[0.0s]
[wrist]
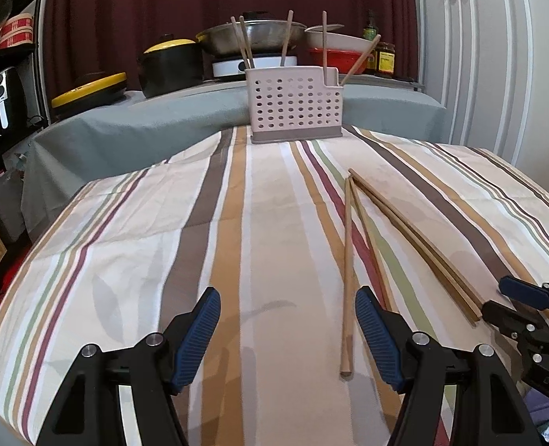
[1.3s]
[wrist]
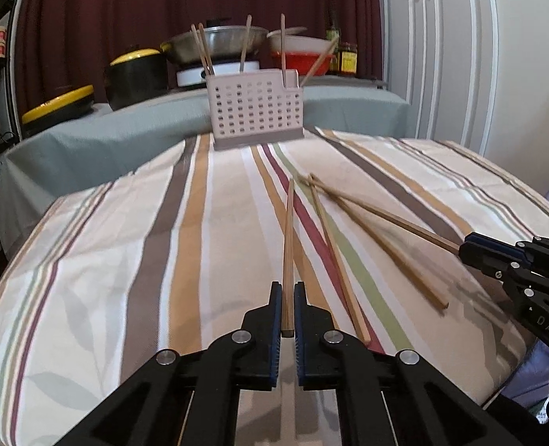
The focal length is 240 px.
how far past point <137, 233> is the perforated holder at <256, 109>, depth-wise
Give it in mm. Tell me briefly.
Around 177mm deeper.
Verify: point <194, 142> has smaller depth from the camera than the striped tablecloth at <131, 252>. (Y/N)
N
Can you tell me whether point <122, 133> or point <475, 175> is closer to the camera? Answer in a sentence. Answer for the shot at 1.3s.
It's point <475, 175>.
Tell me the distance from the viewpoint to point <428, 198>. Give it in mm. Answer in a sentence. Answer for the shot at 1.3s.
Point <428, 198> sits about 270mm away.
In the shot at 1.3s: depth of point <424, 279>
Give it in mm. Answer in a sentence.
Point <424, 279> sits about 161mm away.
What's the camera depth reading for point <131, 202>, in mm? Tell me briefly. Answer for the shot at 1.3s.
About 302mm.
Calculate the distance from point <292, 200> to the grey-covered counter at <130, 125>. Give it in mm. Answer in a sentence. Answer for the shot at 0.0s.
It comes to 502mm.
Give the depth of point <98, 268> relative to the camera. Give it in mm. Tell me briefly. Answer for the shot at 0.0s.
Estimated at 197mm.
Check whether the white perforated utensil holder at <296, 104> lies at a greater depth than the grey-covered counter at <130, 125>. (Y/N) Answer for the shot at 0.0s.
N
